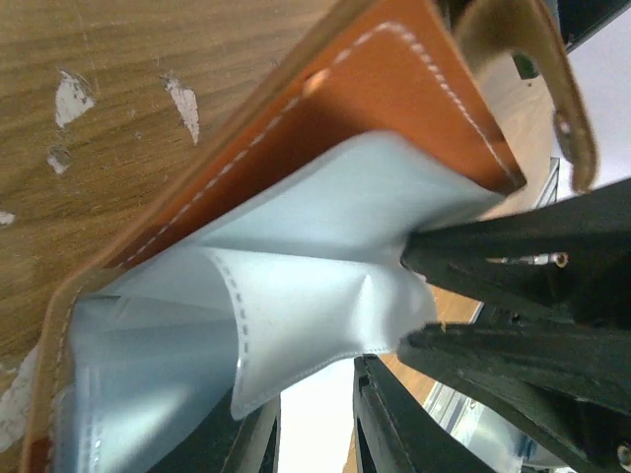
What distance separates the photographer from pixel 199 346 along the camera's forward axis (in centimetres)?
8.2

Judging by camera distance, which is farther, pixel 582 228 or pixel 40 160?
pixel 582 228

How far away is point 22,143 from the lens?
0.07 metres

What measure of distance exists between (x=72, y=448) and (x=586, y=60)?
64.1 cm

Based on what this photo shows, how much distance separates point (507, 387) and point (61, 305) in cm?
10.7

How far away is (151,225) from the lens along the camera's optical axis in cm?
7.3

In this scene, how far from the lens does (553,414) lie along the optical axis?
0.11 metres

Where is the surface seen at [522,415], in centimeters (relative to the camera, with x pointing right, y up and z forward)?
(5.7, -4.8, 10.4)

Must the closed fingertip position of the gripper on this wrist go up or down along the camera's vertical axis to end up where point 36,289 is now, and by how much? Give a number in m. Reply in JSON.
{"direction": "up", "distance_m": 0.025}

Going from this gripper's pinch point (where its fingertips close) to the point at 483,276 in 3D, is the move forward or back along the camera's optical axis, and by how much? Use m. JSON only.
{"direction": "forward", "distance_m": 0.029}

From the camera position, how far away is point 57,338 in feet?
0.23

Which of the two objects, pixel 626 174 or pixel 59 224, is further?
pixel 626 174

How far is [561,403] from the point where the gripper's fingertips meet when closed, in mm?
73

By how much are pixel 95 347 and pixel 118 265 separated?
1.6 centimetres

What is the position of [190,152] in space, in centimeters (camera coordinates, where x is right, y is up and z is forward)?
(-2.9, 2.1, 9.1)

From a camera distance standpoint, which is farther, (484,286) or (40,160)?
(484,286)

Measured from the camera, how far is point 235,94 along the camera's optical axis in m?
0.10

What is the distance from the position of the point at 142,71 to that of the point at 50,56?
0.02m

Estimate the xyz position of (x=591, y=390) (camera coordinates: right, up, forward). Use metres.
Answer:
(0.056, -0.031, 0.078)

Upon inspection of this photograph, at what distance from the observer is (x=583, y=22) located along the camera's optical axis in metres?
0.21

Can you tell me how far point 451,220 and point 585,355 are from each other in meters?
0.05

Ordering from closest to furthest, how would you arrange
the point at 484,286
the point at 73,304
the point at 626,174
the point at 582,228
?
the point at 73,304 < the point at 582,228 < the point at 484,286 < the point at 626,174

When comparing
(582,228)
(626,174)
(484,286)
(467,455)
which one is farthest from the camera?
(626,174)

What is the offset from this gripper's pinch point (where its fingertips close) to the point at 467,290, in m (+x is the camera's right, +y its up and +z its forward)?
(0.050, 0.018, 0.033)

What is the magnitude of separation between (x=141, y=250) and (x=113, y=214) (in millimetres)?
12

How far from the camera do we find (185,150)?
9.0 cm

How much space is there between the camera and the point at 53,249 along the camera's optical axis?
0.235 ft
